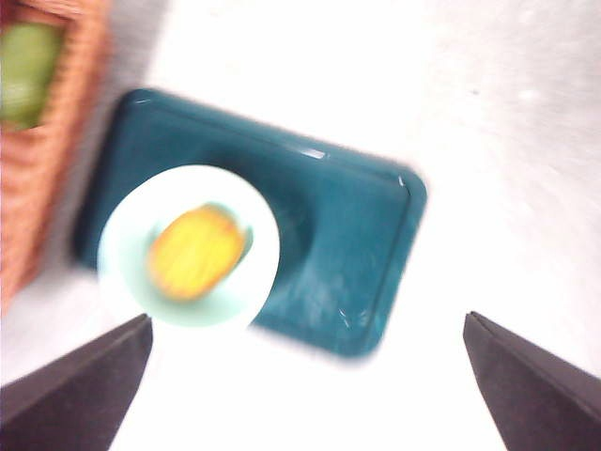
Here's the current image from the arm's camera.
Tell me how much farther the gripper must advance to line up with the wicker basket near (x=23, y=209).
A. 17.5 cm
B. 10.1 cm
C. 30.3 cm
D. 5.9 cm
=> A
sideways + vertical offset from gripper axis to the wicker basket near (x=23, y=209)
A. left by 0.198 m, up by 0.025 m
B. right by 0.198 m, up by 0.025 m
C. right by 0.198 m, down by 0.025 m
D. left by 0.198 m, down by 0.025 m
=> D
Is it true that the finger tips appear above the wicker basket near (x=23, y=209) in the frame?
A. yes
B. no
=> B
